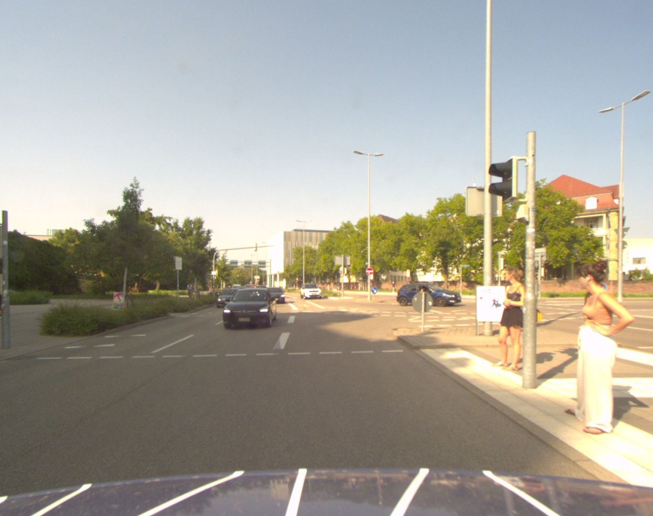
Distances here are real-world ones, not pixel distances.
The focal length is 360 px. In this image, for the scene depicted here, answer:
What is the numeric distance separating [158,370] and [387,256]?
73748mm

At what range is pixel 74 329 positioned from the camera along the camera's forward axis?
10.7 m

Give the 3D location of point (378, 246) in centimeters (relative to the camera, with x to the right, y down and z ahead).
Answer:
(1083, -226, 7993)

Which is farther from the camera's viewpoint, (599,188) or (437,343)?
(599,188)

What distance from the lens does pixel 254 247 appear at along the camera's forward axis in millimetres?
36743

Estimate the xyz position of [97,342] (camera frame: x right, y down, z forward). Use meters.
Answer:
(-7.06, 2.59, 10.38)

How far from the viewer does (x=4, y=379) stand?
20.5 feet

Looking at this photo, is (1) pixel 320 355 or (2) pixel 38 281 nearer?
(1) pixel 320 355

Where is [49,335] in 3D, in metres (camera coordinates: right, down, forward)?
(-8.92, 2.47, 10.76)

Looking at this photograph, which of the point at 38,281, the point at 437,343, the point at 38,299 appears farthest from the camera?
the point at 38,281

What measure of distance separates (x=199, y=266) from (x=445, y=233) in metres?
37.6

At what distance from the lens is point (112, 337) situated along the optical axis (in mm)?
11620

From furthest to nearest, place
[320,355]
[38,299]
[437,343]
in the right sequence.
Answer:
[38,299] → [437,343] → [320,355]

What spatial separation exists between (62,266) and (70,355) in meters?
34.7

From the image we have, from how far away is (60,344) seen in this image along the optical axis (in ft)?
32.7

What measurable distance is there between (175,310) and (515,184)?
1958 centimetres

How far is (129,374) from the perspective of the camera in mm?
6623

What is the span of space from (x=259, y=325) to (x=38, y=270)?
31.9 meters

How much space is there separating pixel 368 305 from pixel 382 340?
1519 cm

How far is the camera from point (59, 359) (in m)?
8.02

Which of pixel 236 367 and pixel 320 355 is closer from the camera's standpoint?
pixel 236 367

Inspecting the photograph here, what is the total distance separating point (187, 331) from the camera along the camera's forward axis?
502 inches

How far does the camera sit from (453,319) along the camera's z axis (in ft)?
51.4
